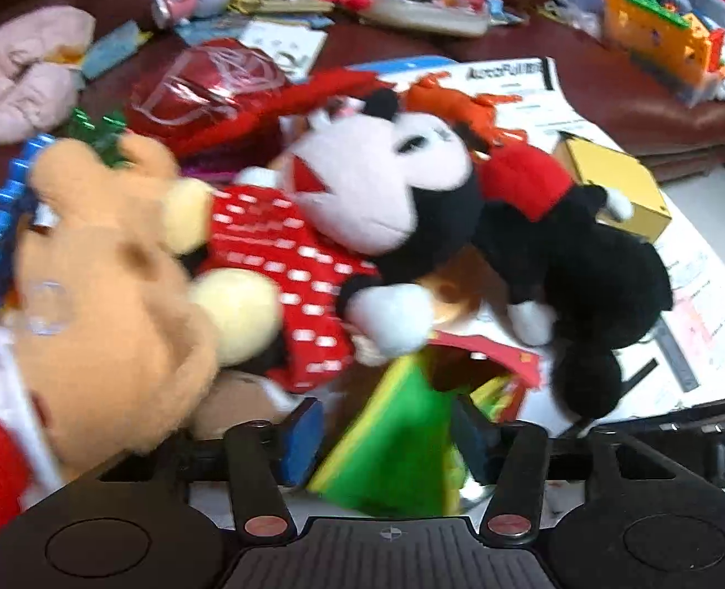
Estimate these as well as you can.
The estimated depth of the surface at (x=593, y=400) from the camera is 25.3 centimeters.
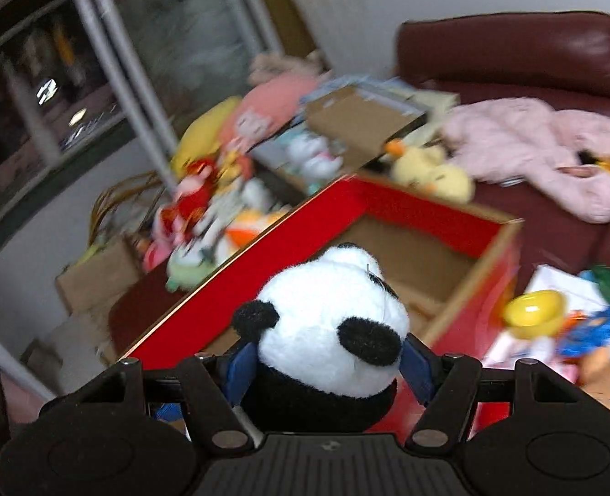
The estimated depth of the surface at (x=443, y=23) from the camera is 100.6 centimeters.
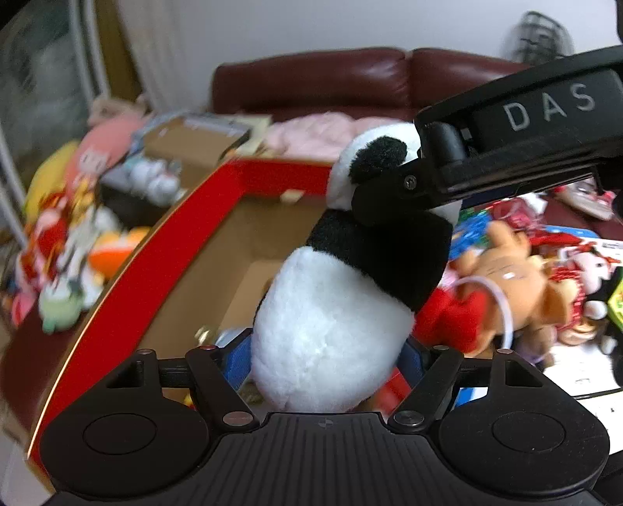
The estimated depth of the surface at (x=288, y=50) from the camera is 112.9 centimeters.
